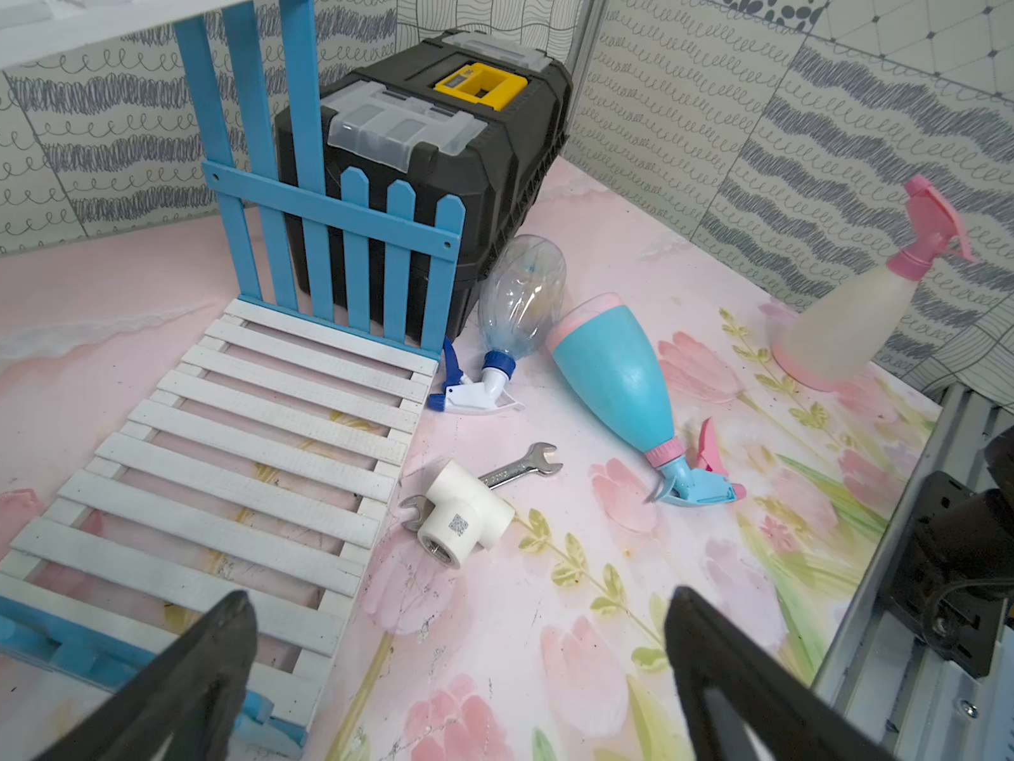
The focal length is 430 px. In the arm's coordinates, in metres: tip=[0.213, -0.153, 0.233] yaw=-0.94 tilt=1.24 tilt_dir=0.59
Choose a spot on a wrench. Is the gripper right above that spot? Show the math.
Wrench: pixel (533, 461)
Going straight down, the gripper lands at: (416, 737)
Error right in the image ≈ 0.091 m
Error up in the image ≈ 0.180 m
Image right, in the arm's axes = (cos(yaw), sin(yaw)) = (cos(-0.94), sin(-0.94)) = (0.590, -0.808)
Image up, in the arm's axes = (-sin(yaw), cos(yaw)) = (0.808, 0.590)
Move = error right · image right + error up · image up = 0.091 · (0.590, -0.808) + 0.180 · (0.808, 0.590) = (0.199, 0.033) m
Goal = tip + move = (0.213, -0.153) + (0.199, 0.033) = (0.412, -0.120) m
Length of the move = √(0.199² + 0.033²) = 0.202 m
Lined up (within 0.02 m)? 0.202 ≥ 0.02, so no
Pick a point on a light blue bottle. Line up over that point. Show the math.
Light blue bottle: pixel (601, 347)
Going straight down, the gripper lands at: (416, 737)
Error right in the image ≈ 0.145 m
Error up in the image ≈ 0.253 m
Image right, in the arm's axes = (cos(yaw), sin(yaw)) = (cos(-0.94), sin(-0.94)) = (0.590, -0.808)
Image up, in the arm's axes = (-sin(yaw), cos(yaw)) = (0.808, 0.590)
Move = error right · image right + error up · image up = 0.145 · (0.590, -0.808) + 0.253 · (0.808, 0.590) = (0.290, 0.032) m
Goal = tip + move = (0.213, -0.153) + (0.290, 0.032) = (0.503, -0.121) m
Length of the move = √(0.290² + 0.032²) = 0.292 m
Lined up to begin with (within 0.02 m)? 0.292 ≥ 0.02, so no
